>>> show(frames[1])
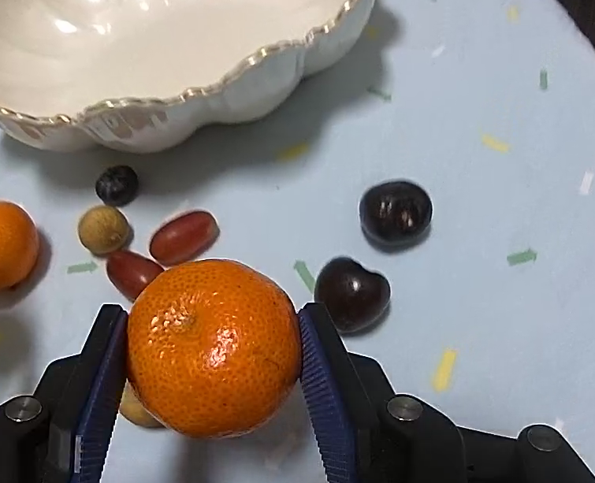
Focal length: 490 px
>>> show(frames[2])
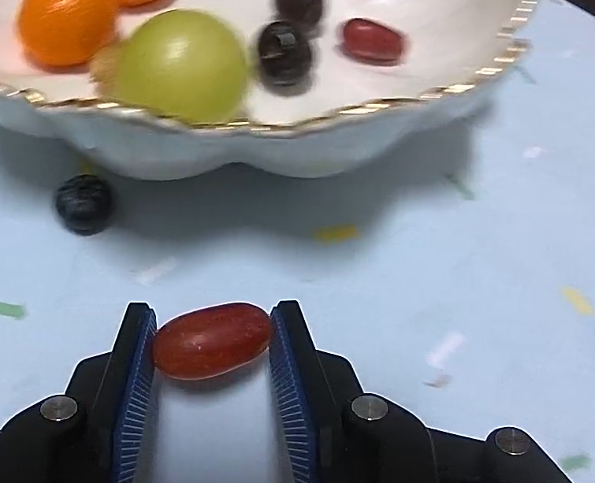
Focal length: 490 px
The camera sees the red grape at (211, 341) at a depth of 11.2 centimetres.
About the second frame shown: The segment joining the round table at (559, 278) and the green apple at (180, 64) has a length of 15.9 centimetres.
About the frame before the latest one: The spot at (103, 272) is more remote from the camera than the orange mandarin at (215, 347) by 10.9 centimetres.
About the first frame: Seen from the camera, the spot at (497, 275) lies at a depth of 18.5 centimetres.
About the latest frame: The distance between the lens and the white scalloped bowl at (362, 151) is 13.5 centimetres.
